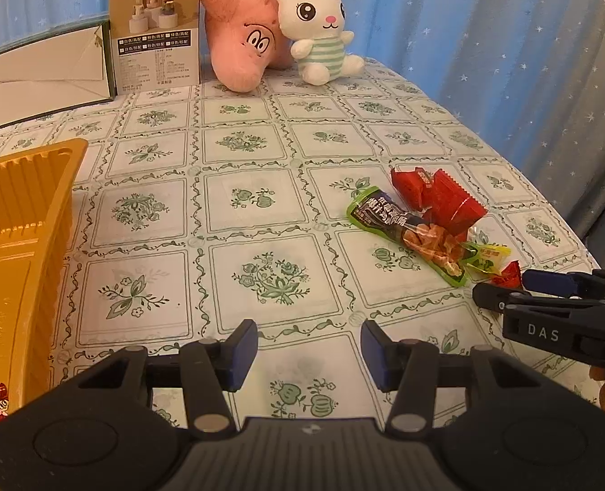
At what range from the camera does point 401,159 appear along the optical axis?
1.181ft

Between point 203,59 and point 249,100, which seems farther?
point 203,59

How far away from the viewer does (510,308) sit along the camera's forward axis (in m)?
0.167

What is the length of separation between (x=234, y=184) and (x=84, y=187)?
0.154 metres

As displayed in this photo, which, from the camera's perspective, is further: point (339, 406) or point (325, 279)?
point (325, 279)

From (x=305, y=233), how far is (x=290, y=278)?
46 mm

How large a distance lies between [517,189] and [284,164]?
0.294 metres

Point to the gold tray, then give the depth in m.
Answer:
[25,212], 0.229 m

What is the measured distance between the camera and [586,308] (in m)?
0.134

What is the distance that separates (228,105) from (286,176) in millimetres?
168

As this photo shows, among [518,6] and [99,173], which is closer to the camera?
[99,173]

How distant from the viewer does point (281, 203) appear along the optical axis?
0.288 meters

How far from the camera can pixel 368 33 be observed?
0.629m

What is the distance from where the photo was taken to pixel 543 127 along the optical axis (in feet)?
2.694

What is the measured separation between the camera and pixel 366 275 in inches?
9.71

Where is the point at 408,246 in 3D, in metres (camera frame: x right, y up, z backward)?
(0.085, -0.001, -0.260)

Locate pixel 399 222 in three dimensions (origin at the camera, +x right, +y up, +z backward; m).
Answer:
(0.078, 0.019, -0.263)

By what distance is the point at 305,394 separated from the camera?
183 millimetres
